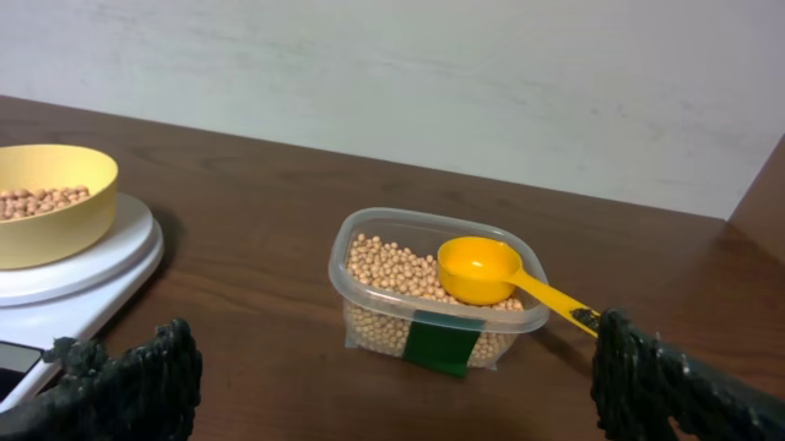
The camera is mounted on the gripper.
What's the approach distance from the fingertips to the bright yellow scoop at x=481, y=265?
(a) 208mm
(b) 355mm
a
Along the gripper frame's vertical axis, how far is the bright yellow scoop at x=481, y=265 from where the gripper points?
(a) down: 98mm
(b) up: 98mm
a
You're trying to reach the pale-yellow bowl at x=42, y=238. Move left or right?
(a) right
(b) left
b
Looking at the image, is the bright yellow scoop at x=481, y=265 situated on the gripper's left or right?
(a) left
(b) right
b
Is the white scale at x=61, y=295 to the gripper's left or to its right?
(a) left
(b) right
a
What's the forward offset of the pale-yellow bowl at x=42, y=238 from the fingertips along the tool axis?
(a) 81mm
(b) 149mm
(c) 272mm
b
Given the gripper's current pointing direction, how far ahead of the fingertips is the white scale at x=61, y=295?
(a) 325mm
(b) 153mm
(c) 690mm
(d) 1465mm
b
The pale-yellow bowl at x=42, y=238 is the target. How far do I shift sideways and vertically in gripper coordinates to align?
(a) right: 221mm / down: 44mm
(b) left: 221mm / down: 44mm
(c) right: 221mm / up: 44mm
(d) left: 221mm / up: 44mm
b
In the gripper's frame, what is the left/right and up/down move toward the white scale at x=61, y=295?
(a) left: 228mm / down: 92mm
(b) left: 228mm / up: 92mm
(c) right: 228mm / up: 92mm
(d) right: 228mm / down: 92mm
a
